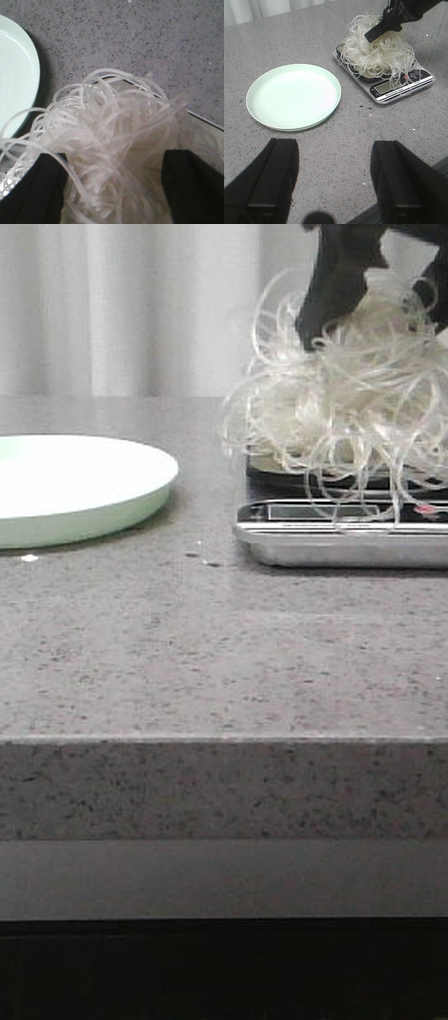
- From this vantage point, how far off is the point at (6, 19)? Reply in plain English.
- Looks like 250 millimetres.
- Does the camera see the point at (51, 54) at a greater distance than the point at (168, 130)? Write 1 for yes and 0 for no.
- 1
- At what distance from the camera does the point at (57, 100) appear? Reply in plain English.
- Close to 234 millimetres.
